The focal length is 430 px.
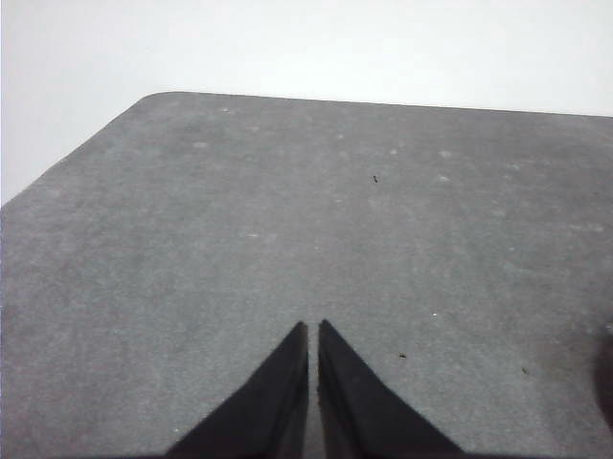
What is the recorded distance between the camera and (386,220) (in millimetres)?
403

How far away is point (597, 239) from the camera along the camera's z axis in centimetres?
39.1

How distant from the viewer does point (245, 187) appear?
1.459ft

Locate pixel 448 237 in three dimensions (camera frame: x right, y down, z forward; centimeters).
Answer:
(11.9, 0.7, 38.4)

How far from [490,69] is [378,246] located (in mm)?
459

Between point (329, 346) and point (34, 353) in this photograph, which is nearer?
point (329, 346)

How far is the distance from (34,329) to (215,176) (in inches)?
9.32

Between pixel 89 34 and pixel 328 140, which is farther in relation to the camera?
pixel 89 34

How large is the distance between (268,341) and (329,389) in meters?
0.183

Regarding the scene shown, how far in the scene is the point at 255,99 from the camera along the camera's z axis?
0.696m

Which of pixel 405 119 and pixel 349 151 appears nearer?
pixel 349 151

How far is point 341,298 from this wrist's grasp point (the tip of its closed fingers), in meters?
0.188

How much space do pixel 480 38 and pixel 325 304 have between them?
0.541 m

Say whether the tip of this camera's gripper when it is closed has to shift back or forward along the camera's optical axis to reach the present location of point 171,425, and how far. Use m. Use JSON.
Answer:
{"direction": "forward", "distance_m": 0.100}

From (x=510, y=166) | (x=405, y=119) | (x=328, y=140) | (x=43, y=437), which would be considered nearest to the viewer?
(x=43, y=437)

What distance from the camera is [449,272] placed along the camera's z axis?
13.45 inches

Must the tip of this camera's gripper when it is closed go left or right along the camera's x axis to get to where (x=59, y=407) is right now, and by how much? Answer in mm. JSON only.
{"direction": "left", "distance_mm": 134}

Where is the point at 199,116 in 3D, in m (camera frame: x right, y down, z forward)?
(-0.164, -0.164, 0.625)

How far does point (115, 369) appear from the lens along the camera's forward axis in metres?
0.251

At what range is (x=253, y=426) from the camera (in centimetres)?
7.4

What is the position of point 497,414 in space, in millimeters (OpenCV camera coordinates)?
(99, 100, 237)

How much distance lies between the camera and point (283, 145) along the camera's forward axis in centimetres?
54.4

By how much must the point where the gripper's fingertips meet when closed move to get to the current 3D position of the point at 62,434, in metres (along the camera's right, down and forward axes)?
(-0.126, 0.072, 0.093)

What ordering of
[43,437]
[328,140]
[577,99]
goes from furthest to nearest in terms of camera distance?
[577,99], [328,140], [43,437]

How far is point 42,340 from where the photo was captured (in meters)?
0.266

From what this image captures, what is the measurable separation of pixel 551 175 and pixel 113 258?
46.5 cm

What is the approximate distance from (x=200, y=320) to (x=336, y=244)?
0.133 meters
